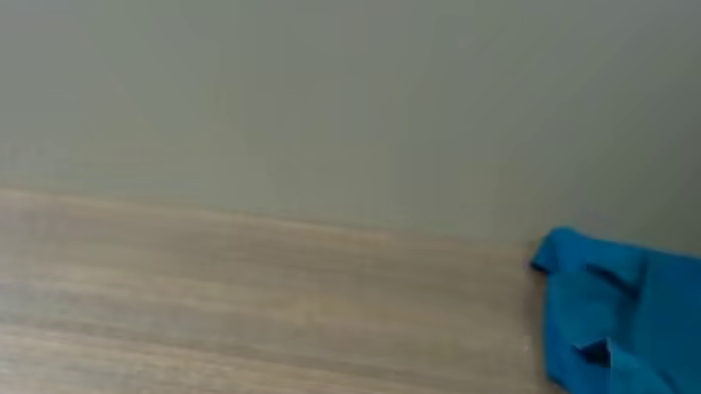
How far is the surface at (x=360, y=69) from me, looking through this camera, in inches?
Roughly 22.7 inches
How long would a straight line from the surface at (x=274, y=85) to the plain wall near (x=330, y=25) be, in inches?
Roughly 2.9 inches
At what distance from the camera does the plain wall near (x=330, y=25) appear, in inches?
Roughly 22.2 inches
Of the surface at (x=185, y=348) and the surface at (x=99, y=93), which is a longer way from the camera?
The surface at (x=99, y=93)
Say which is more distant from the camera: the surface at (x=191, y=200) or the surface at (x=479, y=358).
The surface at (x=191, y=200)
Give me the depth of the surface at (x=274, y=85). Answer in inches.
Roughly 23.2 inches
